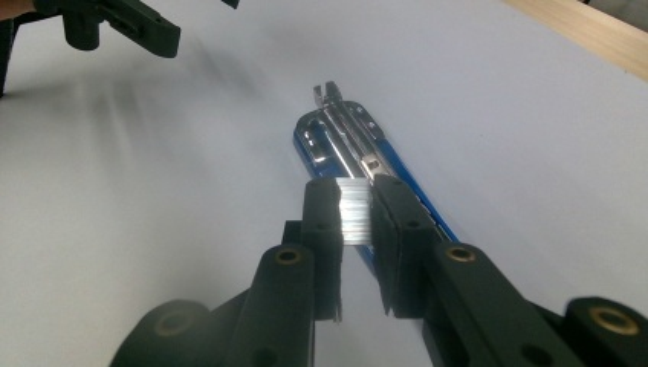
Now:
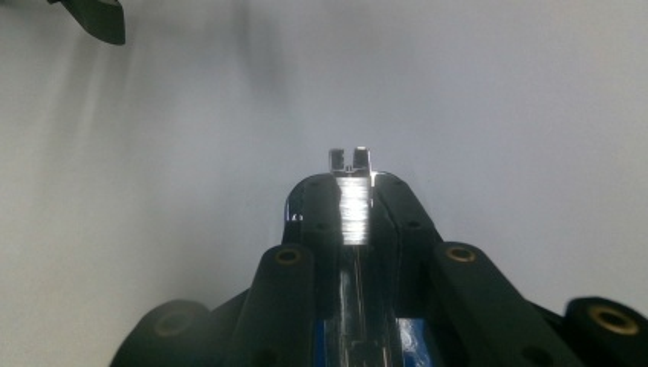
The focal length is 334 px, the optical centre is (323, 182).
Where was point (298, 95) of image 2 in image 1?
[271, 87]
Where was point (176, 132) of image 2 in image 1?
[200, 130]
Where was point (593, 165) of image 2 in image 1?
[452, 70]
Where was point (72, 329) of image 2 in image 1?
[191, 246]
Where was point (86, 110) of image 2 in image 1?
[125, 139]
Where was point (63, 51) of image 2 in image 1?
[82, 113]
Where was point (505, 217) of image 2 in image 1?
[417, 107]
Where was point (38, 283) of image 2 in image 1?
[152, 234]
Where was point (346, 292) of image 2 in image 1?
[351, 142]
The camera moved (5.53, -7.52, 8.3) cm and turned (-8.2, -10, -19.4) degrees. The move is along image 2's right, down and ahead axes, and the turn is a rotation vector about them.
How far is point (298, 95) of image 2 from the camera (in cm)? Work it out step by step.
Same point in image 1: (271, 87)
Lens distortion: small
With the camera's turn undone = (271, 87) rotated by (8.2, 10, 19.4) degrees = (372, 31)
Disparity in x = 372 - 298 = 74 px
Pixels from centre = 372 - 323 = 49 px
Depth = (focal length · move right - pixels from centre · move ahead) / disparity = (334 · 5.53 - 49 · 8.3) / 74 = (1847.02 - 406.7) / 74 = 1440.32 / 74 = 19.5 cm
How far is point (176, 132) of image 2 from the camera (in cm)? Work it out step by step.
Same point in image 1: (200, 130)
Lens distortion: small
With the camera's turn undone = (200, 130) rotated by (8.2, 10, 19.4) degrees = (290, 55)
Disparity in x = 290 - 176 = 114 px
Pixels from centre = 290 - 323 = -33 px
Depth = (focal length · move right - pixels from centre · move ahead) / disparity = (334 · 5.53 - (-33) · 8.3) / 114 = (1847.02 - (-273.9)) / 114 = 2120.92 / 114 = 18.6 cm
